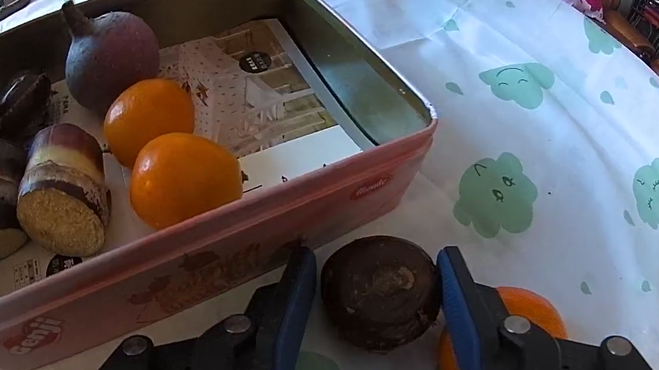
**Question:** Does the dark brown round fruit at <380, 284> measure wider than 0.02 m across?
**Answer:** Yes

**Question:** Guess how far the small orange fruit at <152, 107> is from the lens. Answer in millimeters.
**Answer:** About 112 mm

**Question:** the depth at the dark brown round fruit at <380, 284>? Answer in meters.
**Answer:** About 0.106 m

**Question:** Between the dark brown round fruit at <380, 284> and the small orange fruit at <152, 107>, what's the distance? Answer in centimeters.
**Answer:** About 10.3 cm

